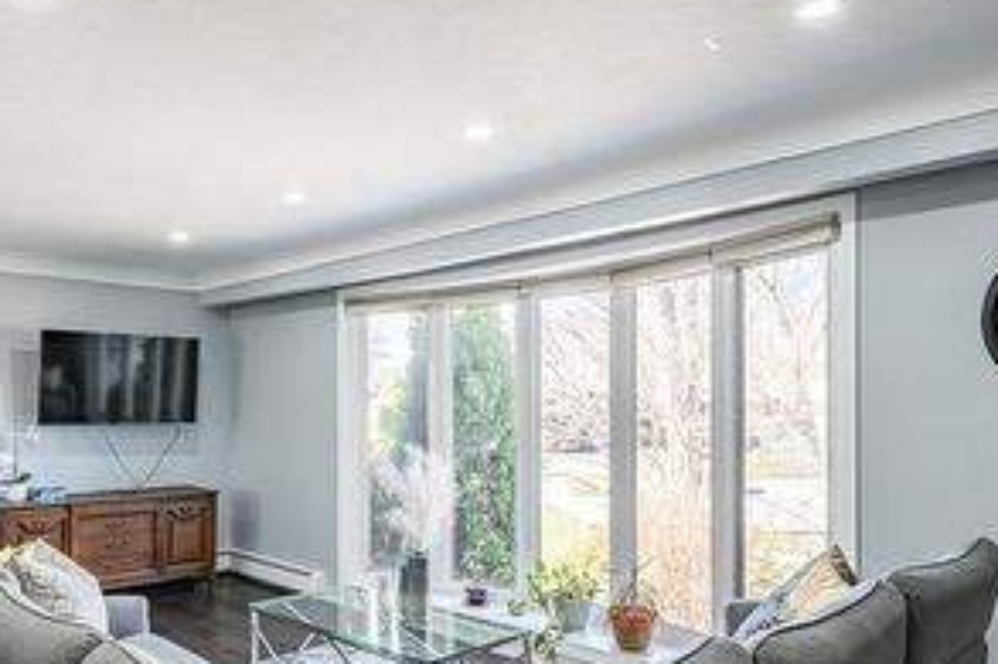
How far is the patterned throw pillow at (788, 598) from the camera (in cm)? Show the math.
Endpoints: (731, 635), (851, 561)
True size ≈ 40.7 cm
Size in the image = √((851 − 731)² + (635 − 561)²) = 141 px
Focal length ≈ 810 px
Distance = focal length × true size ÷ size in the image = 810 × 40.7 ÷ 141 = 233.8 cm
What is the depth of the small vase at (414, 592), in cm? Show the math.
Endpoints: (414, 550), (414, 625)
True size ≈ 32.9 cm
Size in the image = 625 − 550 = 75 px
Distance = focal length × true size ÷ size in the image = 810 × 32.9 ÷ 75 = 355.3 cm
